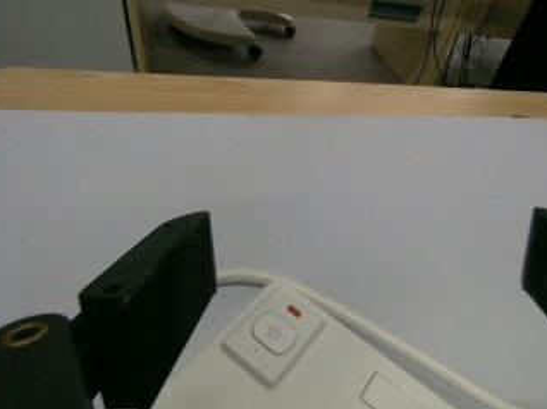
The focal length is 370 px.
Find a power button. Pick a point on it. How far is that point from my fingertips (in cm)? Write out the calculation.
Where the fingertips would meet: pixel (362, 231), depth ~ 11.4 cm
Power button: pixel (276, 334), depth ~ 15.9 cm
Forward = object depth - fingertip depth = 15.9 - 11.4 = 4.5 cm
Right of the fingertips ~ -3.3 cm
Down from the fingertips ~ 4.7 cm
Total distance = sqrt(forward**2 + right**2 + down**2) = sqrt(4.5**2 + (-3.3)**2 + 4.7**2) = 7.3 cm
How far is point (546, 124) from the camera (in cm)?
42.6
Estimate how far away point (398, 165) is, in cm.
30.8
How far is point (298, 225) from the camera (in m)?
0.240
